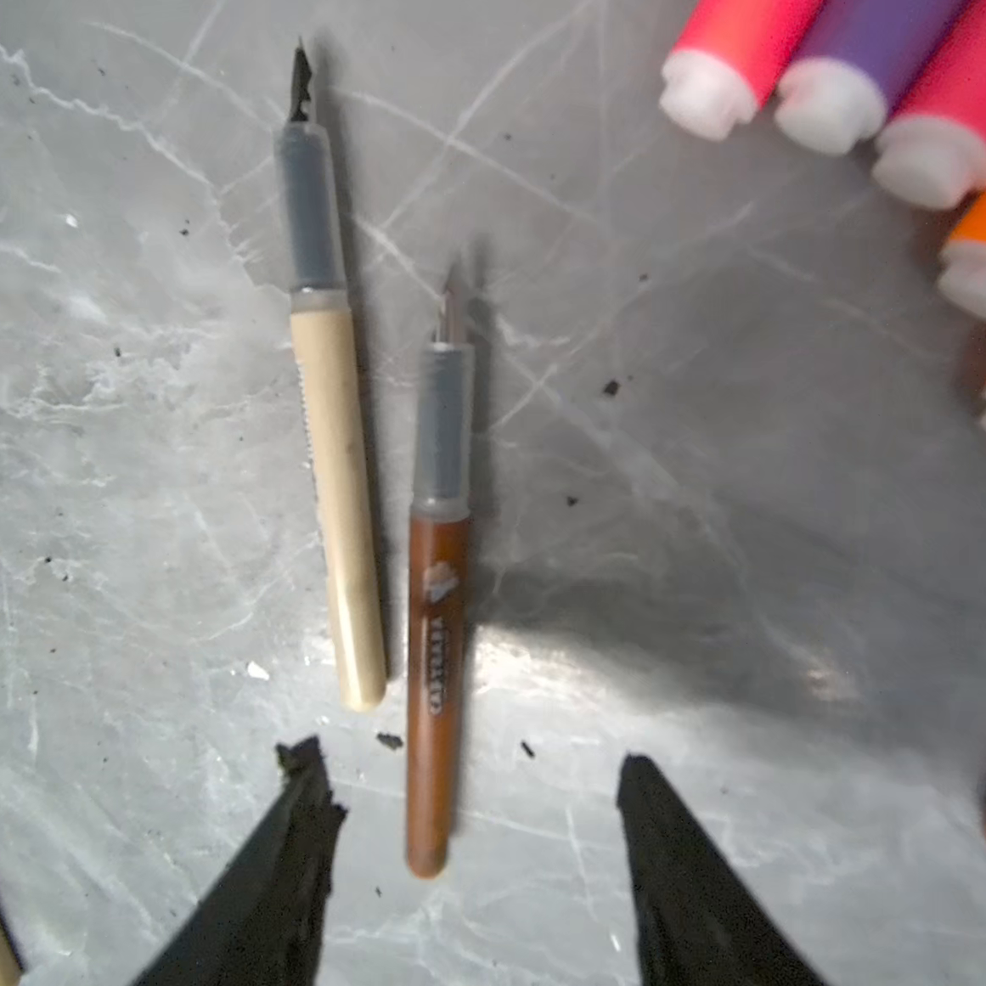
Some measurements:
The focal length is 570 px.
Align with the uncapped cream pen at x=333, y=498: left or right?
left
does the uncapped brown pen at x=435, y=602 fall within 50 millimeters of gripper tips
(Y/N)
Y
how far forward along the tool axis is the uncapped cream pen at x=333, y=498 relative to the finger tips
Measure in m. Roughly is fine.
0.04
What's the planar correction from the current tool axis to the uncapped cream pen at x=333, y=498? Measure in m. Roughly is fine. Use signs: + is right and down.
[-0.03, -0.03]
